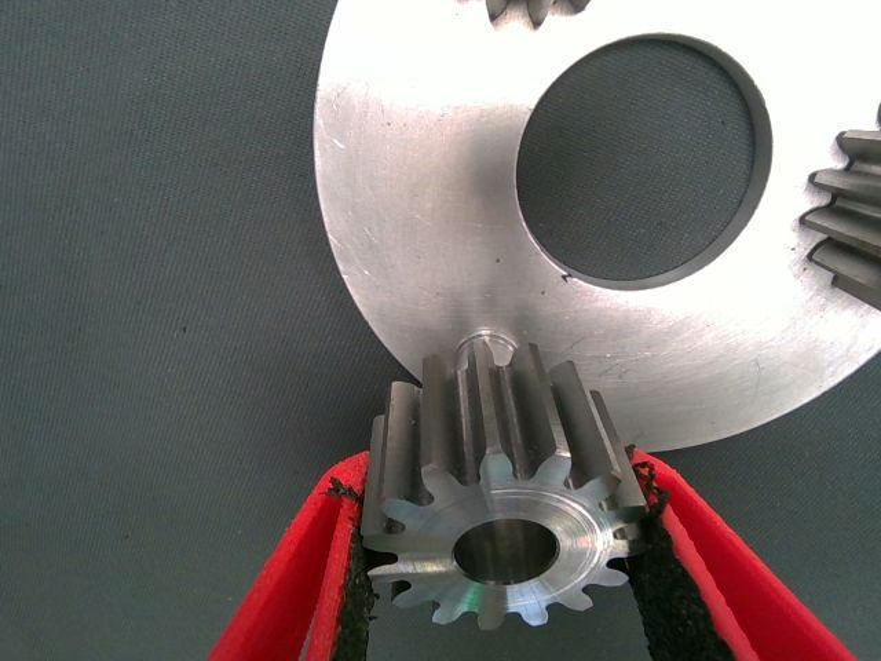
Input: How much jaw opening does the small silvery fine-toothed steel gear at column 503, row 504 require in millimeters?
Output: 42
